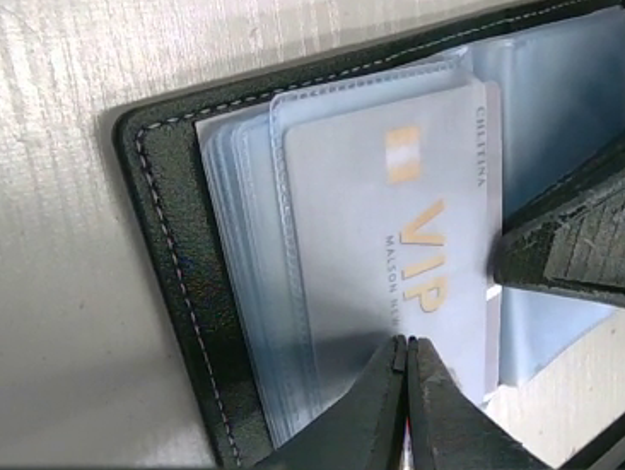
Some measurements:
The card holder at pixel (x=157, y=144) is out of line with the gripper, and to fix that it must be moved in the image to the right.
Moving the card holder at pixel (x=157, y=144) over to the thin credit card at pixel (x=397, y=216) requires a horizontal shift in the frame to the right.
